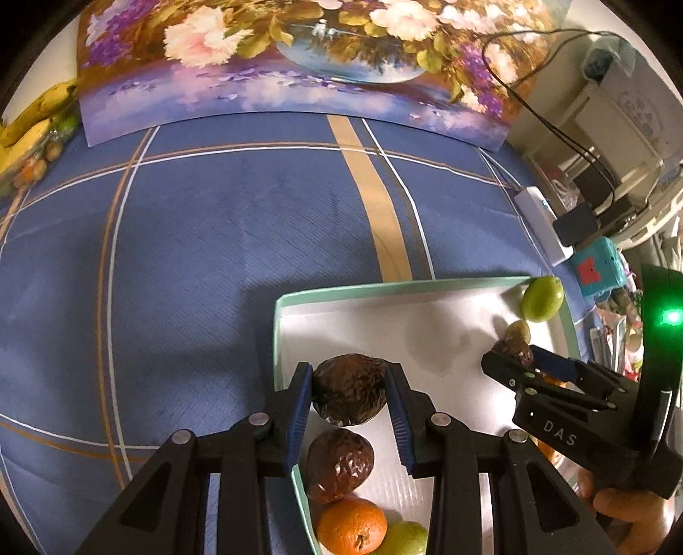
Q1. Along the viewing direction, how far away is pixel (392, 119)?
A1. 10.4 in

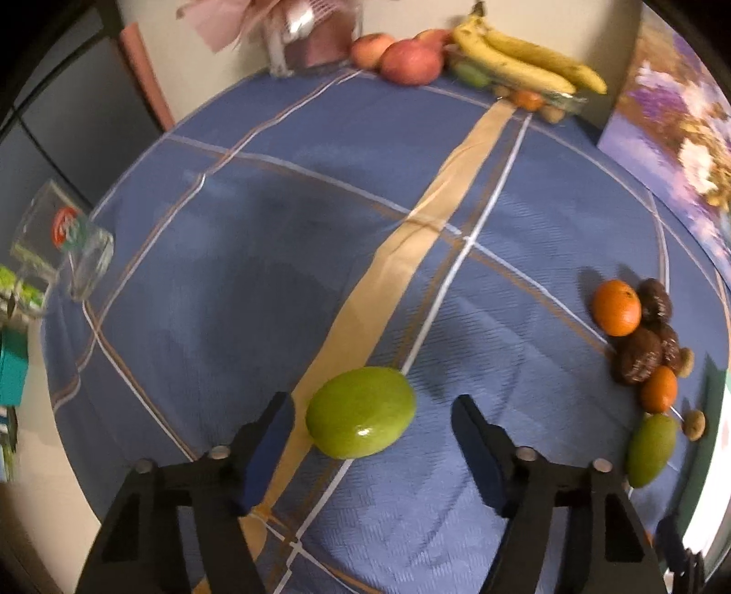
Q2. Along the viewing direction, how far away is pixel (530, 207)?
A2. 6.9 in

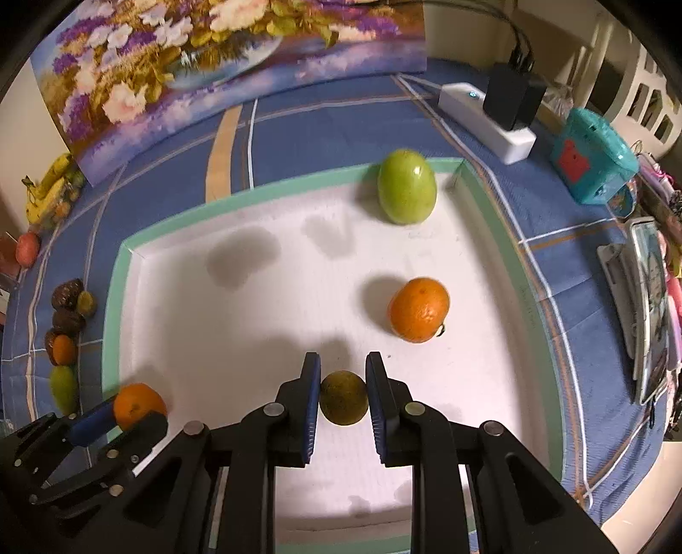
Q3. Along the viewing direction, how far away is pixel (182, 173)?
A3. 8.9 in

